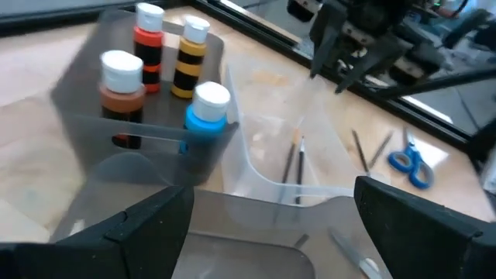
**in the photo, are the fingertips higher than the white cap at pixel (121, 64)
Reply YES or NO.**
NO

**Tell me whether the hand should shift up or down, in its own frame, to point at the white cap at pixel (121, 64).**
up

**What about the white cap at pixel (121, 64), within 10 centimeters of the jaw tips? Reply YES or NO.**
NO

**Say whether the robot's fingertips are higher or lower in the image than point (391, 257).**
higher

